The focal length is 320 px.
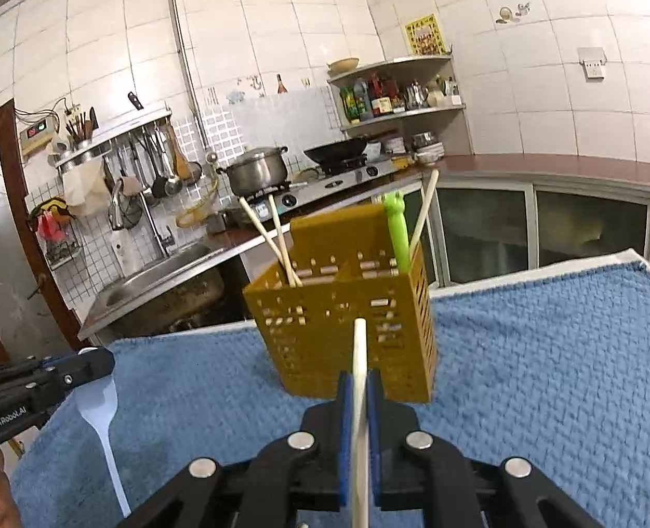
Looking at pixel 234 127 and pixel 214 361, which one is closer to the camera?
pixel 214 361

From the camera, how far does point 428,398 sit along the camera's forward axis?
0.846ft

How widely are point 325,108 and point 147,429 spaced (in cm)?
184.4

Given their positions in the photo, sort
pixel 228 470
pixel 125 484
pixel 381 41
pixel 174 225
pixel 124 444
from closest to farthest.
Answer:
1. pixel 228 470
2. pixel 125 484
3. pixel 124 444
4. pixel 174 225
5. pixel 381 41

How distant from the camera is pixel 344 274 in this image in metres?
0.313

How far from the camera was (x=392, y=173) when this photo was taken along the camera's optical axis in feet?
4.989

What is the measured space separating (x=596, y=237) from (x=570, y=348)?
976 millimetres

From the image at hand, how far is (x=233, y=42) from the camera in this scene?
4.547ft

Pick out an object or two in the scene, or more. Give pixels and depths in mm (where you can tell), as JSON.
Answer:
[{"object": "worktop", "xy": [589, 369], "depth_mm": 210}, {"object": "rack", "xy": [346, 338]}]

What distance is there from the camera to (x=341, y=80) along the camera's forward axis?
1.707 m

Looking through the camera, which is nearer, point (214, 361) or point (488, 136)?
point (214, 361)

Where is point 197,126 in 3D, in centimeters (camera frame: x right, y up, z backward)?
(-64.0, 68.6, -139.6)

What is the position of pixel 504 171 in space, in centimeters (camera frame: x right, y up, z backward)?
(67.7, 37.4, -106.1)

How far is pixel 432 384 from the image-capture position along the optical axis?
0.270 meters

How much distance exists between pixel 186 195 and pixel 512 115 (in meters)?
1.726

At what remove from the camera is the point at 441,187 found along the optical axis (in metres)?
1.372

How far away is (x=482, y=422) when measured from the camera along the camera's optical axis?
21.6cm

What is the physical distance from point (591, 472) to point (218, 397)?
0.392m
